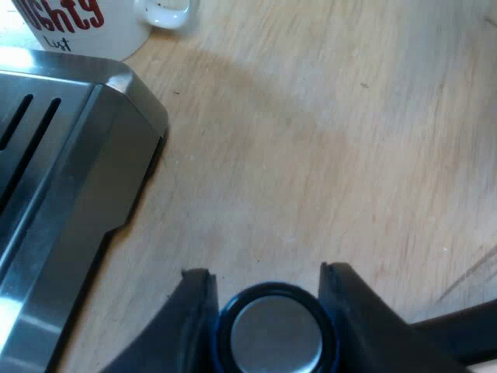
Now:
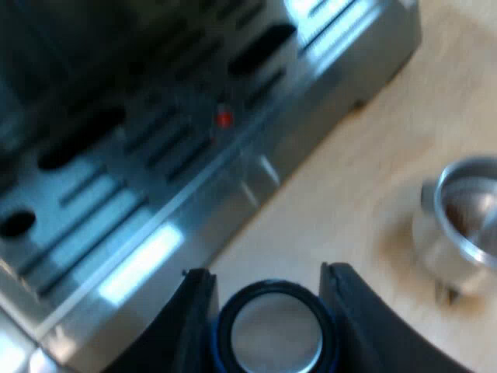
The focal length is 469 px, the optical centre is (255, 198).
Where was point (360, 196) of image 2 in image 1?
hidden
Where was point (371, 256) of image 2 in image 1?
out of view
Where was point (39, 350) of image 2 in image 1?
out of view
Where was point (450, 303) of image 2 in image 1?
out of view
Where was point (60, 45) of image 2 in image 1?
out of view
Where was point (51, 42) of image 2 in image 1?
out of view
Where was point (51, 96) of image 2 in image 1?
out of view
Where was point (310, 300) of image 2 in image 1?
on the gripper
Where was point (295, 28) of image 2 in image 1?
out of view
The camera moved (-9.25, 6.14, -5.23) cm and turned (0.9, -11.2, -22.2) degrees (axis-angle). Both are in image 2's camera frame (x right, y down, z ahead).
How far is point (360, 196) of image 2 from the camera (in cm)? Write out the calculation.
Match in image 1: hidden, so can't triangulate
Estimated depth ~ 28.7 cm
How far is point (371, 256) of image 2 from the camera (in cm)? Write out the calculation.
Match in image 1: out of view, so can't triangulate
Estimated depth ~ 26.6 cm
